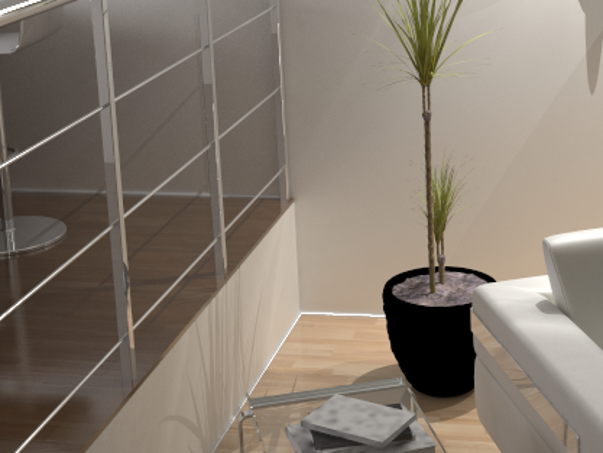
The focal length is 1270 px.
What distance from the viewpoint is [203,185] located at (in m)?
4.79

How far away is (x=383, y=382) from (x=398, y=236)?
1.38 metres

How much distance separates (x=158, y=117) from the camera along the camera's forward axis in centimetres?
475

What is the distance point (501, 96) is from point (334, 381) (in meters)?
1.13

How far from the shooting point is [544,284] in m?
3.42

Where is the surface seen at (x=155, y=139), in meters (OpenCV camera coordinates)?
(-0.55, -0.33, 4.77)

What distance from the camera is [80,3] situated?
4.67m

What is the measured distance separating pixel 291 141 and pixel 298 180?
0.15 m

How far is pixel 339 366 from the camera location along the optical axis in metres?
4.39

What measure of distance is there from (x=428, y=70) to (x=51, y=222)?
1516 mm

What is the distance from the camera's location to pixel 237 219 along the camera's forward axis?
178 inches

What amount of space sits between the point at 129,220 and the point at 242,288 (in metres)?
0.64

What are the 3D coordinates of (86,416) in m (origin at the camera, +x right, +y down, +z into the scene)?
(-0.51, 0.44, 3.15)

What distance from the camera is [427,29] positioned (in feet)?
12.9

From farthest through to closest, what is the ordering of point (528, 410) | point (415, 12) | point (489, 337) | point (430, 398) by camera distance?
point (430, 398) > point (415, 12) > point (489, 337) > point (528, 410)

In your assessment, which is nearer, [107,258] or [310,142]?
[107,258]

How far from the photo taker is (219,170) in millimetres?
3900

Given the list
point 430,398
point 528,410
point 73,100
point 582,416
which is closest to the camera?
point 582,416

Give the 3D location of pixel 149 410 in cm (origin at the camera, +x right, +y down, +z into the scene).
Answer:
(-39, 47, 339)

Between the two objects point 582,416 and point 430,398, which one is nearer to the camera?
point 582,416

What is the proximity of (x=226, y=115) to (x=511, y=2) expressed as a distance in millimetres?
1132

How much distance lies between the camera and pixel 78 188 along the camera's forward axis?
492cm
